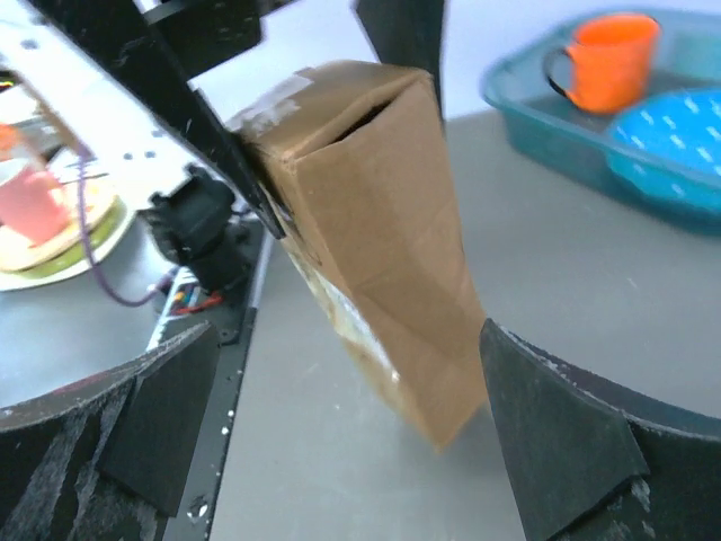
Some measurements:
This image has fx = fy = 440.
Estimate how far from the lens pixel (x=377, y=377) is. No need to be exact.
11 inches
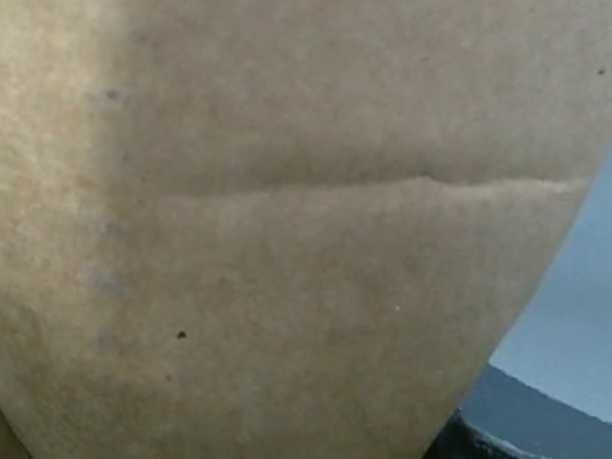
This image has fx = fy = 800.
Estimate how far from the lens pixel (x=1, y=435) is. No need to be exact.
3 inches
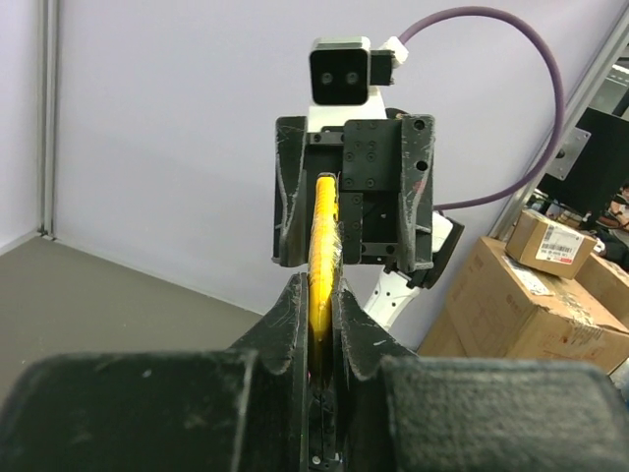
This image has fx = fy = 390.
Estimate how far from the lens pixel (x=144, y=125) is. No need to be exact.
33 inches
